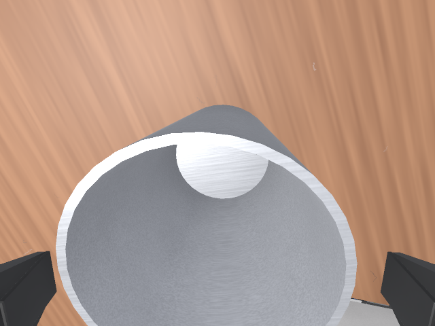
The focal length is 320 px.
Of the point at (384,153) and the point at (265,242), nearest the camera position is the point at (265,242).
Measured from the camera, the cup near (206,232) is 17.7 cm away.
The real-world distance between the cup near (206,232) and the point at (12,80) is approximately 14.9 cm.
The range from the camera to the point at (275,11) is 17.0 cm.
